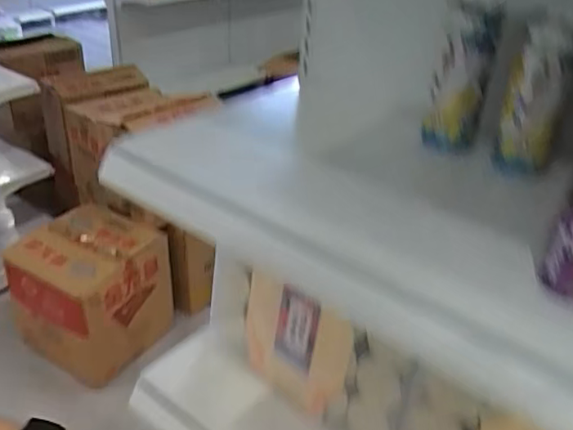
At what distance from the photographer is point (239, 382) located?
0.685 meters

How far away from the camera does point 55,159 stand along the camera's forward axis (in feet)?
7.422

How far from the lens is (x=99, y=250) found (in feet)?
5.614

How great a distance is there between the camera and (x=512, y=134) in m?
0.494

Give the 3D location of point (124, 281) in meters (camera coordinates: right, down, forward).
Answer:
(-0.466, 0.191, 1.634)

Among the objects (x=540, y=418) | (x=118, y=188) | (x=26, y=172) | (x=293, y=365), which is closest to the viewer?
(x=540, y=418)

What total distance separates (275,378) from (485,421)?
0.258 metres

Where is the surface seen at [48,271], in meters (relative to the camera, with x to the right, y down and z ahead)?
(-0.674, 0.161, 1.608)

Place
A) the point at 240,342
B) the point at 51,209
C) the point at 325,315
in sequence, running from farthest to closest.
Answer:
the point at 51,209
the point at 240,342
the point at 325,315

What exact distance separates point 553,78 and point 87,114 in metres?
1.775

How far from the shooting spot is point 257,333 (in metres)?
0.696

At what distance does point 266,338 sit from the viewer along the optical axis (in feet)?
2.213

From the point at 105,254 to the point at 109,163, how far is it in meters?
1.249

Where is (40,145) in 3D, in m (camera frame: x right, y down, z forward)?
(-1.029, -0.289, 2.366)

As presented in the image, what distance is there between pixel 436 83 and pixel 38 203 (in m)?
2.180

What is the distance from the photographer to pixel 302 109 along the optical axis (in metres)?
0.751

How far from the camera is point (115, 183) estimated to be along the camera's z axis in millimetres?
502

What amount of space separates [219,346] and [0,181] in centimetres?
178.0

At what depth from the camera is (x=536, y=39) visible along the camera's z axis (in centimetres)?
45.6

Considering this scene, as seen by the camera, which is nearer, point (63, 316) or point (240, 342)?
point (240, 342)

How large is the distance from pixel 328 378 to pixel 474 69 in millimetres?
342

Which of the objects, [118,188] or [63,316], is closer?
[118,188]

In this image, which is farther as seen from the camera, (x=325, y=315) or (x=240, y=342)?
(x=240, y=342)
